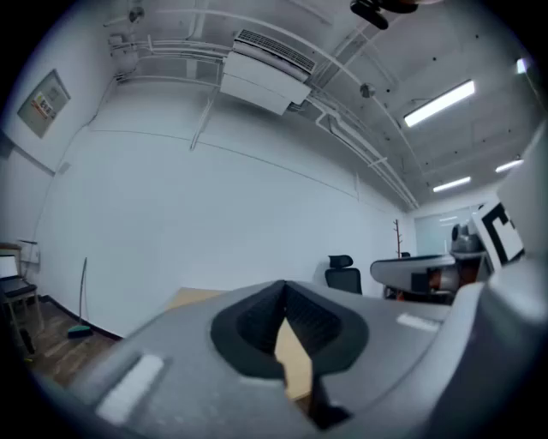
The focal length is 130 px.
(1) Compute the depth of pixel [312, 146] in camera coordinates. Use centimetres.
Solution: Around 197.2 cm.
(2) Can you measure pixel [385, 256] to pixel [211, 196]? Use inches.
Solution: Roughly 149.7 in.
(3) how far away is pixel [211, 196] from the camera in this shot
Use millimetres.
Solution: Close to 1151 mm.
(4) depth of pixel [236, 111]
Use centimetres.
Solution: Looks like 143.9 cm.
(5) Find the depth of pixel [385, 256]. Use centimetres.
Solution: Its depth is about 260.9 cm.
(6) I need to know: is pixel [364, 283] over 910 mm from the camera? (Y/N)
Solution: Y
